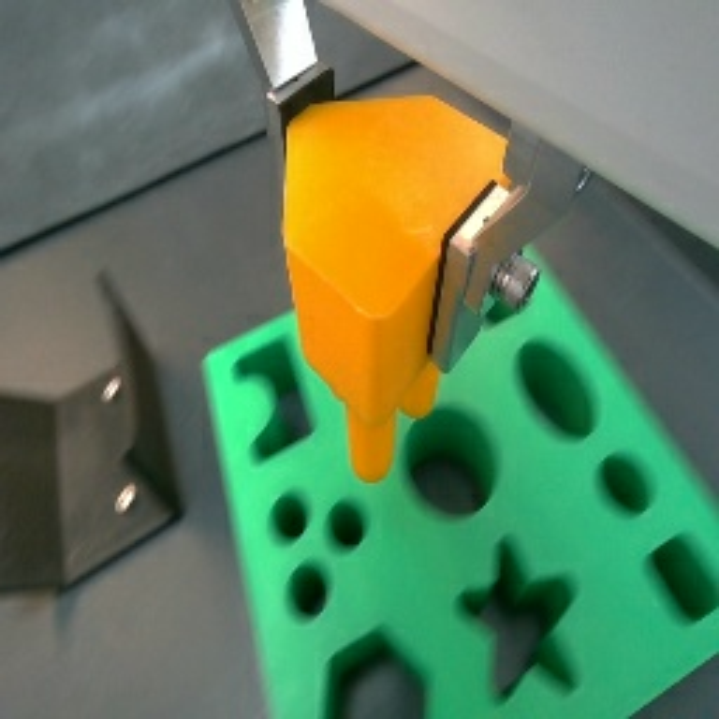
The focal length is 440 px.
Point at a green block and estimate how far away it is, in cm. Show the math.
Position in the image: (540, 484)
Opposite edges: (239, 550), (694, 476)
Apparent size = sqrt((694 - 239)^2 + (550 - 476)^2) = 461 px
Actual size: about 23.8 cm
Distance from the camera = focal length * actual size / apparent size = 440 * 23.8 / 461 = 22.7 cm
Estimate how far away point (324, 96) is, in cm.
14.7
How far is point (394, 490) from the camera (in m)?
0.237
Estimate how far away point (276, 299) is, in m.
0.373
